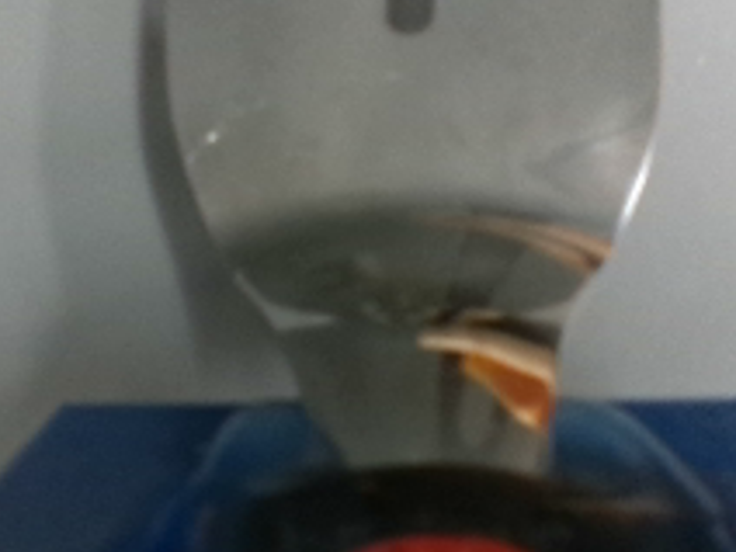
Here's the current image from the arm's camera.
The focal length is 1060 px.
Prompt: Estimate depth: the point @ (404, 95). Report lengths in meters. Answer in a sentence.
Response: I'd say 0.101 m.

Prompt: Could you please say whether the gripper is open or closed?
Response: Sorry, that isn't clear here.

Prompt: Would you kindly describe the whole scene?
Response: A shiny, curved grey metal piece fills much of a blurry close-up view, with an orange and pale patch showing on its lower right. Behind it is a plain light grey background, with blue areas towards the bottom. Something dark with a red part is partly visible at the bottom edge.

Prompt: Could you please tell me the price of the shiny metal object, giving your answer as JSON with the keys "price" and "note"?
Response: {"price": null, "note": "I'm sorry, but the price can't be determined from the photo."}

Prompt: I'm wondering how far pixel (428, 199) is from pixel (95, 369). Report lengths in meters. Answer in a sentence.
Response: It's about 0.041 m.

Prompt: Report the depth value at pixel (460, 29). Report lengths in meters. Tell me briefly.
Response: About 0.102 m from the camera.

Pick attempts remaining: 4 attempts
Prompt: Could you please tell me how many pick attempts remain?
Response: There are 4 pick attempts remaining.

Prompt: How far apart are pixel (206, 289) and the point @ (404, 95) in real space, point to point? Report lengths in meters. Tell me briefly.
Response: Looks like 0.031 m.

